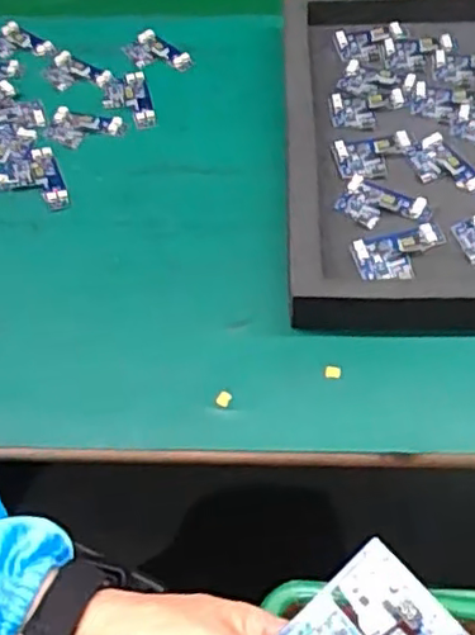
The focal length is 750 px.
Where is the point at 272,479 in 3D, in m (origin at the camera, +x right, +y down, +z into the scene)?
(0.033, 0.147, 0.712)

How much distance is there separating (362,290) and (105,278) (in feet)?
0.57

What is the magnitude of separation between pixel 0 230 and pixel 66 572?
239 mm

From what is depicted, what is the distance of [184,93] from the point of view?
0.58 metres

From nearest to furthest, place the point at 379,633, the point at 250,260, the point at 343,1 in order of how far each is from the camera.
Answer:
1. the point at 379,633
2. the point at 250,260
3. the point at 343,1

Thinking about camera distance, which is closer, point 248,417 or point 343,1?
point 248,417

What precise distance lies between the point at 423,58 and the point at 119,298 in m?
0.30

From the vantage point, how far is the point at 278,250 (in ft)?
1.61

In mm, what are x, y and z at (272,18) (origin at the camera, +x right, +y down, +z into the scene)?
(31, -258, 618)

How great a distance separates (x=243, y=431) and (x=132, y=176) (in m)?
0.21

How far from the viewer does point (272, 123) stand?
549 mm

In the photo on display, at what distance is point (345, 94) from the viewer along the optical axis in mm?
537

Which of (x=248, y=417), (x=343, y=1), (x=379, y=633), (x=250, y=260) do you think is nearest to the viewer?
(x=379, y=633)

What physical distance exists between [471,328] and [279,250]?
0.430 feet

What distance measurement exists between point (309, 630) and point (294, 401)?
4.59 inches

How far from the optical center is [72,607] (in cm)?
37.4

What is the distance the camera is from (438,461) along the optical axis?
420mm

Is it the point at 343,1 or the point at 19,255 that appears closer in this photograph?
the point at 19,255

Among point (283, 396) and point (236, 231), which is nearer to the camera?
point (283, 396)

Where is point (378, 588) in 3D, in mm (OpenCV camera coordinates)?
(72, 137, 399)

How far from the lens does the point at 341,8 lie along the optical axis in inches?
22.29

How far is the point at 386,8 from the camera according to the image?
565 mm

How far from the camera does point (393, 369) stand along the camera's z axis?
17.50 inches
